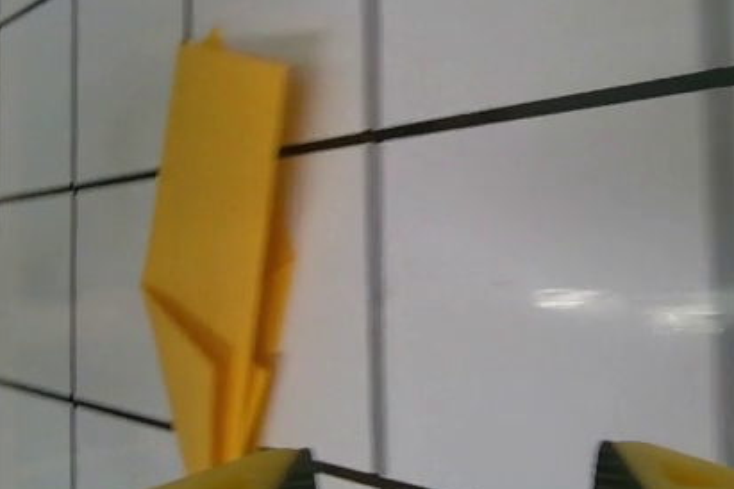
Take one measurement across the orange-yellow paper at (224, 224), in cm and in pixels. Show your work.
Physical span ≈ 14.2 cm
Opposite edges: (185, 465), (252, 58)
Apparent span = √((252 - 185)² + (465 - 58)²) = 412 px
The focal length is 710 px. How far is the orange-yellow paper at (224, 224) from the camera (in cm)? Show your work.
Distance = focal length · physical span / apparent span = 710 · 14.2 / 412 = 24.5 cm
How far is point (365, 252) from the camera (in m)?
0.21
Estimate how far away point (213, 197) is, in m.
0.25
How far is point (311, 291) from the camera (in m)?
0.22
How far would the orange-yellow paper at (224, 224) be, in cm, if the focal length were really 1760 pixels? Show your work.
Distance = focal length · physical span / apparent span = 1760 · 14.2 / 412 = 60.7 cm
